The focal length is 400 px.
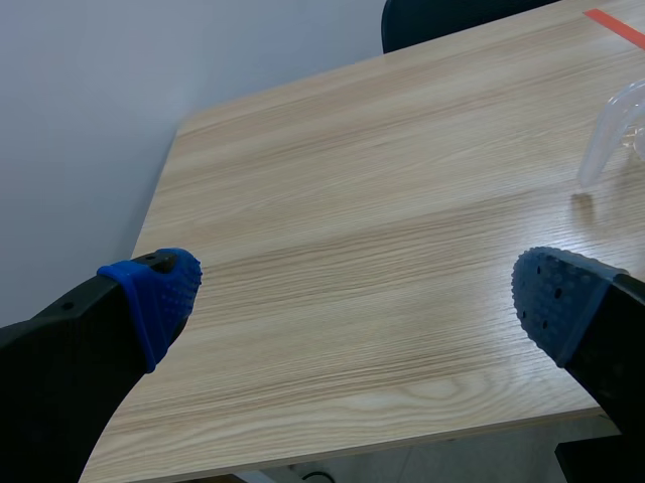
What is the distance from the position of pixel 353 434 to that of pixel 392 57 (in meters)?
0.579

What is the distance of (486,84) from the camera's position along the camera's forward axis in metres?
0.517

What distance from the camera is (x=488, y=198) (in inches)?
15.17

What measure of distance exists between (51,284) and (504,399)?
1.947 ft

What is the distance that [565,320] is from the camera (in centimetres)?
8.8

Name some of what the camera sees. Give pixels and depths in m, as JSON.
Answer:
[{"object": "counter", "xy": [353, 201], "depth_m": 0.434}]

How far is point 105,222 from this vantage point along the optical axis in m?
0.609

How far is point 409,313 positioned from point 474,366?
65mm

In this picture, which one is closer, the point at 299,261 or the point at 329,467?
the point at 299,261

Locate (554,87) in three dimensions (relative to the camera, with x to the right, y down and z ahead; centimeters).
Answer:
(27.7, -19.7, 47.4)

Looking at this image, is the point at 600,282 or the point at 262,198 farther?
the point at 262,198

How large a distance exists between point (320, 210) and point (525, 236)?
20.6 centimetres

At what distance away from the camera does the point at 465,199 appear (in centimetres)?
39.2

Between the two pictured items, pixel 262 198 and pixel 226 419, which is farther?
pixel 262 198

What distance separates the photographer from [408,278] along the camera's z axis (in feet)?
1.145

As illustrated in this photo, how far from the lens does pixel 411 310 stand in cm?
32.7

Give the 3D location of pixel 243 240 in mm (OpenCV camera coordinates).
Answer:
(-92, -9, 440)

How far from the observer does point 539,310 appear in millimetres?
96
